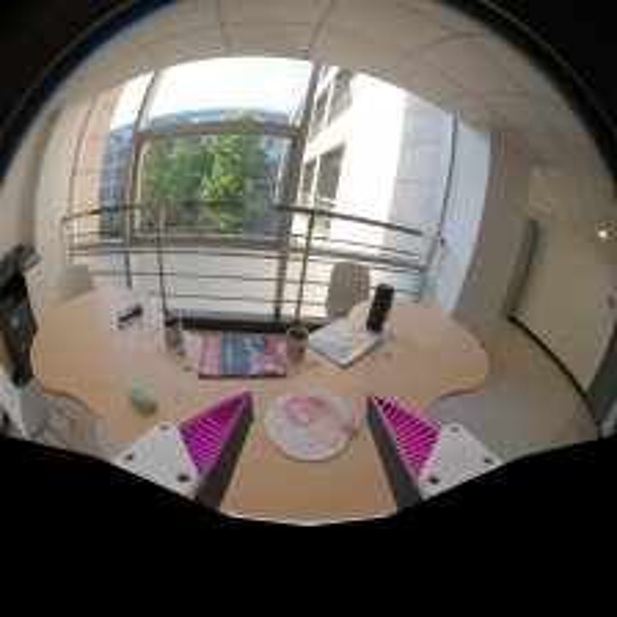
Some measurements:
Operator: Tell me how far into the scene the white notebook at (345, 345) sits, measured from the camera.
Robot: 91 cm
Operator: What's the camera's distance to the dark bottle at (378, 309)?
Robot: 103 cm
Operator: Can you measure the wooden table at (276, 483) to the dark cup at (298, 342)?
Robot: 46 cm
Operator: Depth estimate for the wooden table at (276, 483), please.
Robot: 41 cm
Operator: Can you tell how far the chair at (348, 285) is from the camera?
Robot: 178 cm
Operator: What is the range offset of the spot at pixel (348, 323) behind the dark cup at (298, 342)?
Robot: 28 cm
Operator: depth from camera for the pink-covered book at (243, 356)
Robot: 77 cm
